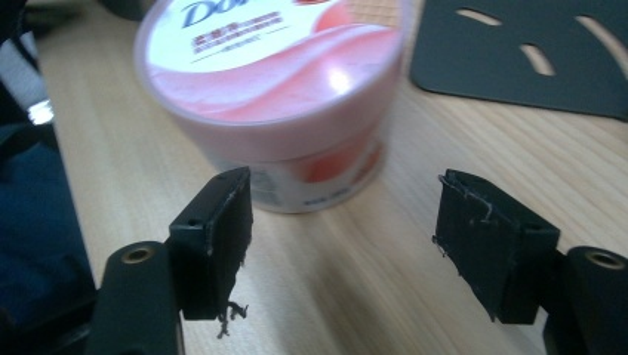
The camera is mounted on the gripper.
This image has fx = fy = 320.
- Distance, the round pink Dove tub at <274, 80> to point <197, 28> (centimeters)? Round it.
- 4 cm.
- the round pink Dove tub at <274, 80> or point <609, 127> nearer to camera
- The round pink Dove tub at <274, 80>.
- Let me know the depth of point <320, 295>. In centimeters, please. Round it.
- 13 cm.
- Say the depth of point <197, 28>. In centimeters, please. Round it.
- 12 cm.
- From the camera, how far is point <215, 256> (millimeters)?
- 70 mm.
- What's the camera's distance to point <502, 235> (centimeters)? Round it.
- 7 cm.
